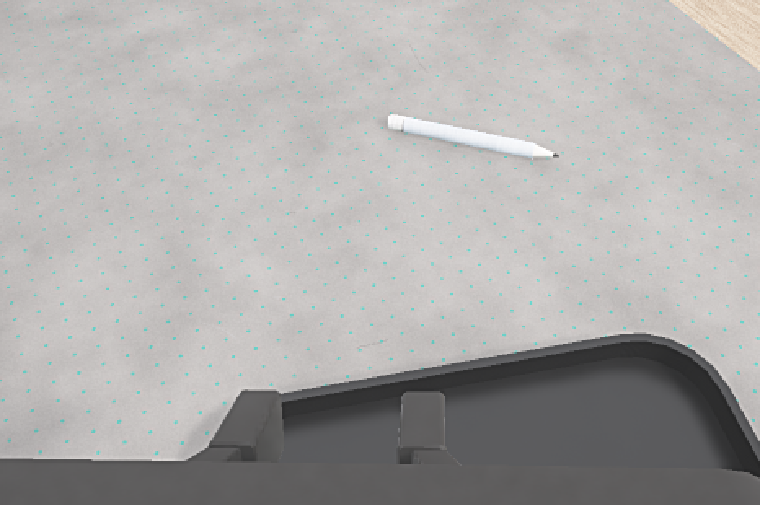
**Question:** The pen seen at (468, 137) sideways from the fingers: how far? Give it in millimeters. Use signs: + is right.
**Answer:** 40

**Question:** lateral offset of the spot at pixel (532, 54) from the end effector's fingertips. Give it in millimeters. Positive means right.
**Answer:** 85

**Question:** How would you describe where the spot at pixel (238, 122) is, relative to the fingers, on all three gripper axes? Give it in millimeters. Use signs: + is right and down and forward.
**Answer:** -96, -46, 284

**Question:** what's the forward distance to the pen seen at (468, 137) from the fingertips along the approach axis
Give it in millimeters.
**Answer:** 269

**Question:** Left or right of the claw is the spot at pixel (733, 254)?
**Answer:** right

